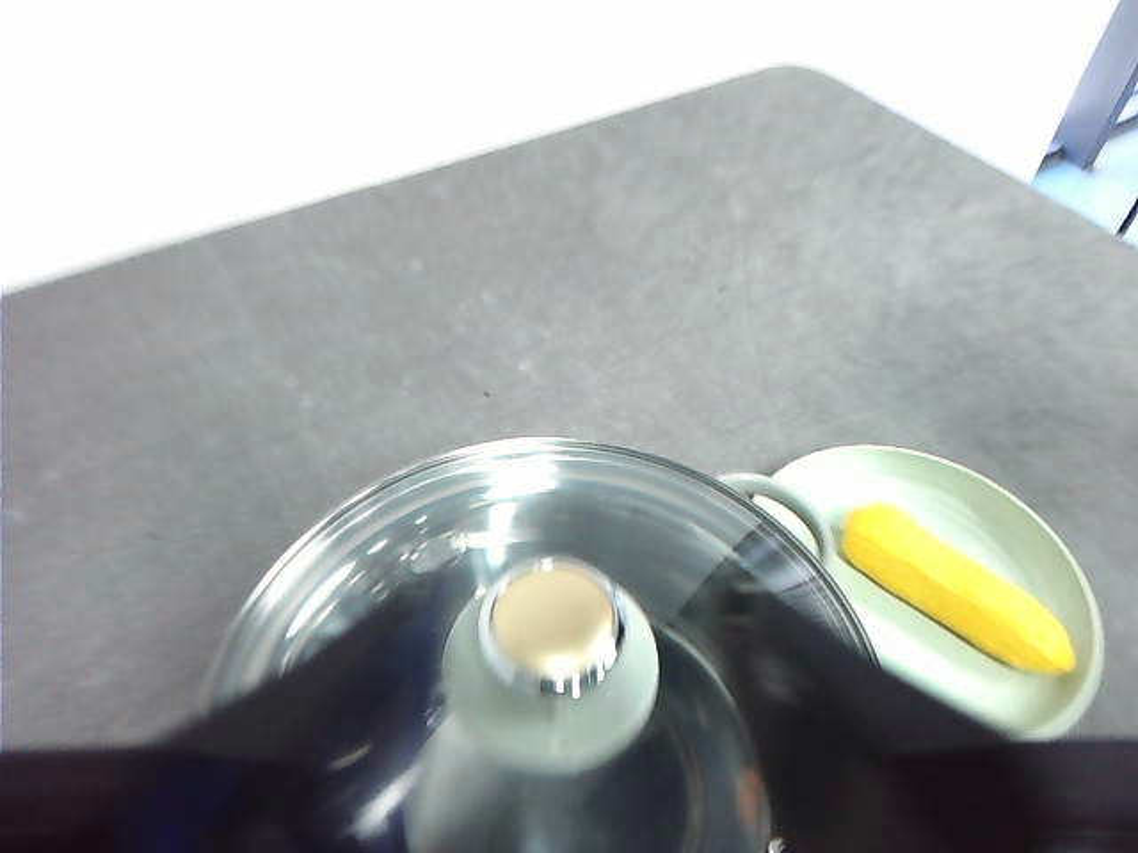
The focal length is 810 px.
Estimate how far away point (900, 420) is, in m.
0.598
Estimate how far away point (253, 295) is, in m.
0.658
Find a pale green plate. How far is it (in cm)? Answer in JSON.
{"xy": [950, 498], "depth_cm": 53.3}
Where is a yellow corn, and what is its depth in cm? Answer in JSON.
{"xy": [918, 567], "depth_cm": 46.1}
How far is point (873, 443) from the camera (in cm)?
58.1
